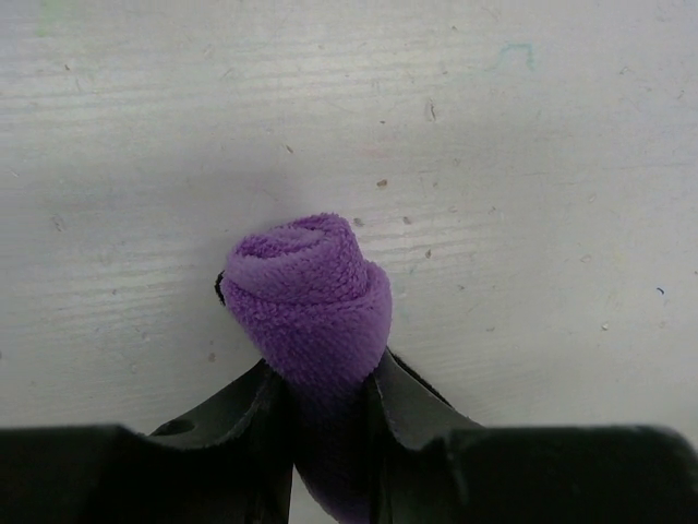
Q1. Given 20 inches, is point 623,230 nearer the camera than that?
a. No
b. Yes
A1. b

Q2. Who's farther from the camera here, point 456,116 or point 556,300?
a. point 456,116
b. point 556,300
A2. b

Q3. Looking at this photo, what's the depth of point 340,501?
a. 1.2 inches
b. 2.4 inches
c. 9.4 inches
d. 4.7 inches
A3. d

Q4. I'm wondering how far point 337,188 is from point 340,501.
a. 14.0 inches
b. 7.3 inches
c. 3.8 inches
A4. c

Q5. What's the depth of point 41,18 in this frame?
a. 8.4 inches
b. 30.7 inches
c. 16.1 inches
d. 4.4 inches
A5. d

